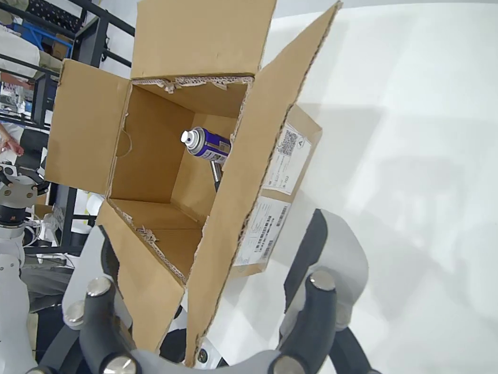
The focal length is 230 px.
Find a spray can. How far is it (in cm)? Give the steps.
Location: (208, 145)
Opposite edges: (199, 156), (210, 132)
Size in pixels = sqrt((210 - 199)**2 + (156 - 132)**2) = 26 px
Actual size ~ 4.0 cm
Distance from the camera = focal length * actual size / size in pixels = 230 * 4.0 / 26 = 35.4 cm
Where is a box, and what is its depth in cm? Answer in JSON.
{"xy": [177, 234], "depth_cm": 39.4}
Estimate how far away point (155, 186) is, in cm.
51.5
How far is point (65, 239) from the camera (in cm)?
70.2
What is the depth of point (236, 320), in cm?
41.0
